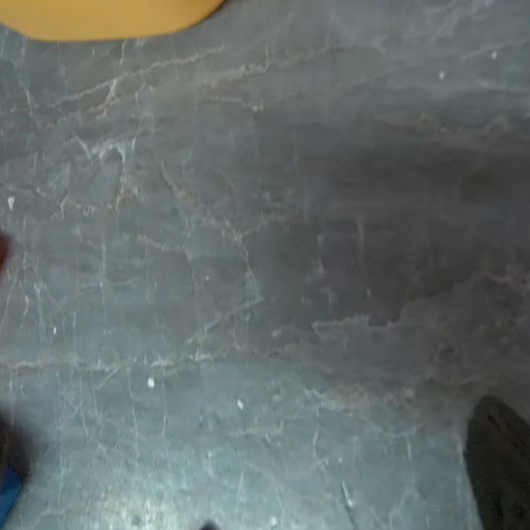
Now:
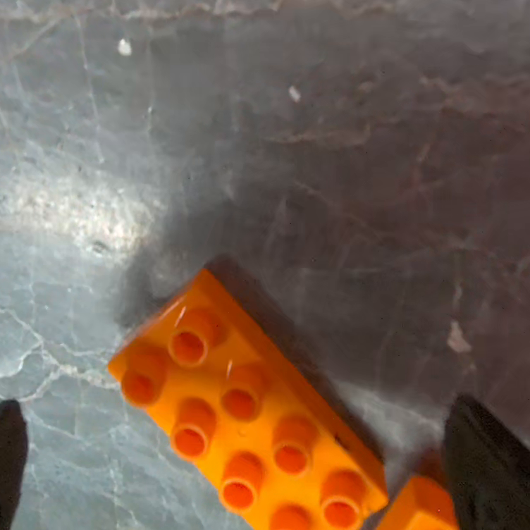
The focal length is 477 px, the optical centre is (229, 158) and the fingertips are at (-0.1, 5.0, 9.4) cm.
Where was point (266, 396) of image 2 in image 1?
out of view
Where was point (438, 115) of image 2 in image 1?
[318, 413]
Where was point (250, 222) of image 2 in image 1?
[224, 494]
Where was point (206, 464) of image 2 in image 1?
out of view
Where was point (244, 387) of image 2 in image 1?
out of view
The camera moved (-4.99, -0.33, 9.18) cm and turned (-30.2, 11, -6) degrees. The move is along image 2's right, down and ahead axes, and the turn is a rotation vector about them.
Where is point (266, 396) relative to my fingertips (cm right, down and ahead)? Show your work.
In image 1: out of view, so can't triangulate
Depth ≈ 10.7 cm
Right of the camera ≈ 0.8 cm
Down from the camera ≈ 5.0 cm
From the fingertips = (right, down, depth) - fingertips = (0.8, 5.0, 10.7) - (-0.1, 5.0, 9.4) = (0.9, 0.0, 1.3) cm
Between the fingers? maybe
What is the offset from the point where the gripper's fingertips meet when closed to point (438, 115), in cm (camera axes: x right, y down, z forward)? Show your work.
In image 1: (318, 413)
Lens distortion: small
With the camera's turn undone = (318, 413) rotated by (30.2, -11, 6) degrees = (207, 141)
Parallax in x = 207 - 438 = -231 px
Pixels from centre = 207 - 229 = -22 px
Depth = (focal length · move right - pixels from centre · move ahead) / parallax = (477 · (-4.99) - (-22) · 9.18) / (-231) = (-2380.23 - (-201.96)) / (-231) = -2178.27 / (-231) = 9.4 cm
Right of the camera = (x - centre x) · depth / focal length = (438 - 229) · 9.4 / 477 = 4.1 cm
Down from the camera = (y - centre y) · depth / focal length = (115 - 158) · 9.4 / 477 = -0.8 cm
From the fingertips = (right, down, depth) - fingertips = (4.1, -0.8, 9.4) - (-0.1, 5.0, 9.4) = (4.2, -5.8, 0.0) cm
Between the fingers? no
